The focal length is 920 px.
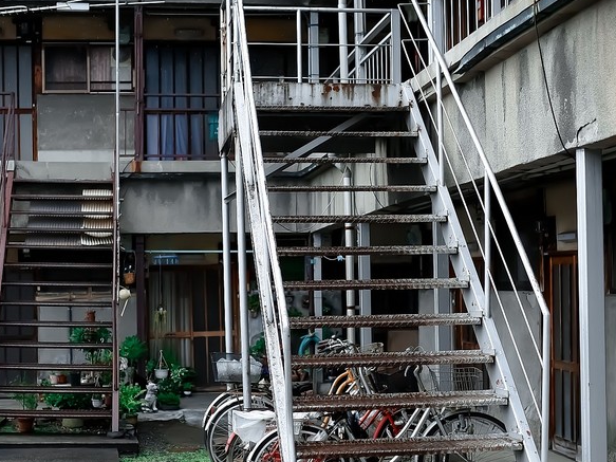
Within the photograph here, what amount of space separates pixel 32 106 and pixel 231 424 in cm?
931

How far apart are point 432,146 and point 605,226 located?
2.14 metres

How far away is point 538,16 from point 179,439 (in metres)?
7.23

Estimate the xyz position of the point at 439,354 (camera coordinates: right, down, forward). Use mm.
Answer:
(899, 852, 6339)

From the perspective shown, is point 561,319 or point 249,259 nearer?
point 561,319

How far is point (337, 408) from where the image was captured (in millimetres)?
5830

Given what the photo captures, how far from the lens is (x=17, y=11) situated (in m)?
12.9

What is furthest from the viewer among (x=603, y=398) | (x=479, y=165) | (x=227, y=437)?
(x=227, y=437)

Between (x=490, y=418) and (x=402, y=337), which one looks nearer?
(x=490, y=418)

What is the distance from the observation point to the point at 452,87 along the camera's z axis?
674cm

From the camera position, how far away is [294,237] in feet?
50.9

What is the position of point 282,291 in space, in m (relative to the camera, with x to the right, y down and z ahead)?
(-0.16, 0.37, 5.69)

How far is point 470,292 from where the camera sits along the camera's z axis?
6.89 m

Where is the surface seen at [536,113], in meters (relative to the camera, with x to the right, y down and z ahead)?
(1.53, -0.79, 6.29)

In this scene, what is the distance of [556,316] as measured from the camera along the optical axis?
9.96 meters

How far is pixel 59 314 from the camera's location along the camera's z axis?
14.7 m

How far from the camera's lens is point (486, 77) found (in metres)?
7.19

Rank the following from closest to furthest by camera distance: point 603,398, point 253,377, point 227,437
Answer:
point 603,398 → point 227,437 → point 253,377

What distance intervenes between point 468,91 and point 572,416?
3.85m

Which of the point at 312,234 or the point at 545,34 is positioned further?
the point at 312,234

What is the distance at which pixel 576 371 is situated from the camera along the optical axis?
9.41m

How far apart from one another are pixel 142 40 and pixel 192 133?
6.56 feet

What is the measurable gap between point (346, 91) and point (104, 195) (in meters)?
5.59
